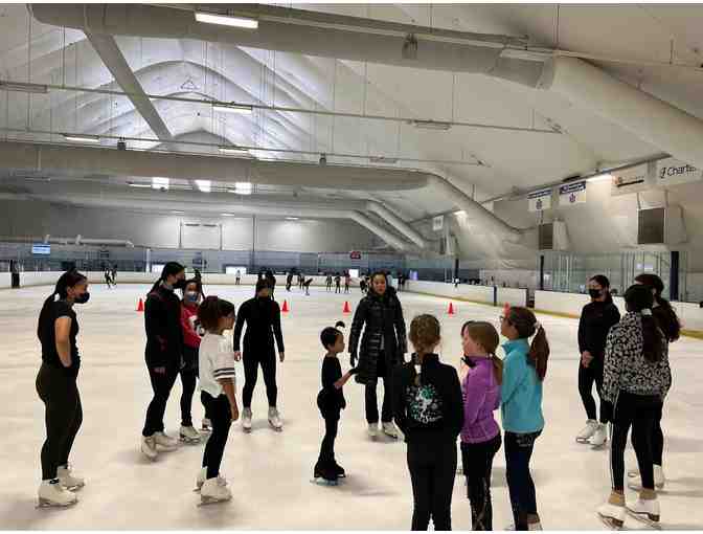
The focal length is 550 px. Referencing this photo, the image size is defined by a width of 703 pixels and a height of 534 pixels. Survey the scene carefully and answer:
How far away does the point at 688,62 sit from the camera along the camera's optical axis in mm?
9656

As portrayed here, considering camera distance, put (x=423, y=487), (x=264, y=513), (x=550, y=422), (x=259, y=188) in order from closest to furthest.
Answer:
(x=423, y=487), (x=264, y=513), (x=550, y=422), (x=259, y=188)

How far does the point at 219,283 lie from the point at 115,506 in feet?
115

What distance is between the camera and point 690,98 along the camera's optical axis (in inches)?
439

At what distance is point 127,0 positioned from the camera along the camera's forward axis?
26.3 feet

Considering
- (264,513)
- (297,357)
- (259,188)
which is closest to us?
(264,513)

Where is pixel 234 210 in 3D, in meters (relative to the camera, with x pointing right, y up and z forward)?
(-7.75, 3.72, 36.84)

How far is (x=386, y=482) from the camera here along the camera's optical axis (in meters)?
4.03

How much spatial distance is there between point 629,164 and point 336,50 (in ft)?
31.9

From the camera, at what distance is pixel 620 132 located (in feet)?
47.5

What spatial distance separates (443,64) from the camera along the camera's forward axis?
10391 millimetres

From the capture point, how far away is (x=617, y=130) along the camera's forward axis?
47.4 ft

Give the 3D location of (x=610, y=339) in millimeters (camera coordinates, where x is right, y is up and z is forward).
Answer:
(1647, -463, 3527)

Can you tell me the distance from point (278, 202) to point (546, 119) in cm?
2305

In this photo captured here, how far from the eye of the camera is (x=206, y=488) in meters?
3.56

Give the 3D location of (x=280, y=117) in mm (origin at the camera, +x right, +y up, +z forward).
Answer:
(-3208, 6772, 25188)

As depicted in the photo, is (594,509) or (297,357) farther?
(297,357)

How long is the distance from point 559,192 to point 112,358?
15402mm

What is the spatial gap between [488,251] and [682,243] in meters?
12.7

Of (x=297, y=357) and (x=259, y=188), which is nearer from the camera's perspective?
(x=297, y=357)

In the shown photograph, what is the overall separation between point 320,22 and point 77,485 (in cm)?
817

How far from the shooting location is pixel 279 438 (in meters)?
5.06

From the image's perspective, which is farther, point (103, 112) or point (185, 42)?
point (103, 112)
